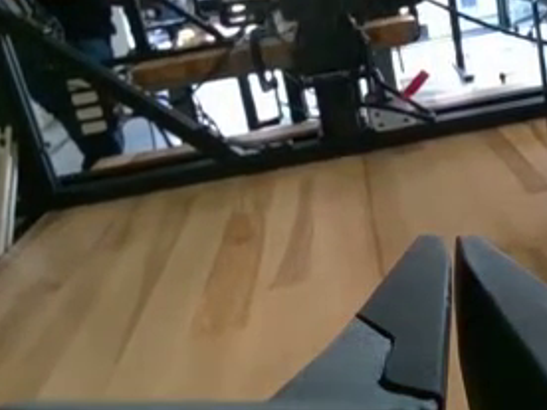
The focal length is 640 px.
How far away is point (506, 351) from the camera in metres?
0.069

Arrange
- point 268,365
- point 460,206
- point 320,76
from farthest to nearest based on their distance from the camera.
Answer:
point 320,76, point 460,206, point 268,365

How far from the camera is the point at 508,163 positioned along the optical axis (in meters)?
0.619

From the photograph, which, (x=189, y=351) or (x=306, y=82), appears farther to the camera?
(x=306, y=82)

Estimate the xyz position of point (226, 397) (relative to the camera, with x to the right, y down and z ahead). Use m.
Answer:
(-0.026, 0.114, 0.404)

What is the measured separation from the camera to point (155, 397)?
0.422 m

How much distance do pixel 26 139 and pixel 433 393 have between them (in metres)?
0.795

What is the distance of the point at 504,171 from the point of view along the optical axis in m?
0.605

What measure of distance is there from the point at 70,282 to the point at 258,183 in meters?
0.222

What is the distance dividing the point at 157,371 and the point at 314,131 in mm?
407

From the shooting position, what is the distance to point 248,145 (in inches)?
31.20

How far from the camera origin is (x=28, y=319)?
565 millimetres

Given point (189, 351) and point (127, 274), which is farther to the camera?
point (127, 274)

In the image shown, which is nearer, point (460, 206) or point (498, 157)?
point (460, 206)

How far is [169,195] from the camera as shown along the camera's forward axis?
2.547 ft

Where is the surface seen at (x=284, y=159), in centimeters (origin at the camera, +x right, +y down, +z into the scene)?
(1.5, -5.4, 76.8)

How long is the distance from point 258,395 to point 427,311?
0.338 metres

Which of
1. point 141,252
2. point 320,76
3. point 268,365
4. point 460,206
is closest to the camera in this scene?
point 268,365

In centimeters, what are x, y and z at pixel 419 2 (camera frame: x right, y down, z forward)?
(13.3, -18.7, 57.7)

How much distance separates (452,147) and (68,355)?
0.429 metres

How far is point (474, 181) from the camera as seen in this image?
0.603 metres

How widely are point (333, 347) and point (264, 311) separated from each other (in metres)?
0.417

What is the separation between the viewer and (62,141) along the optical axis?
2.860ft
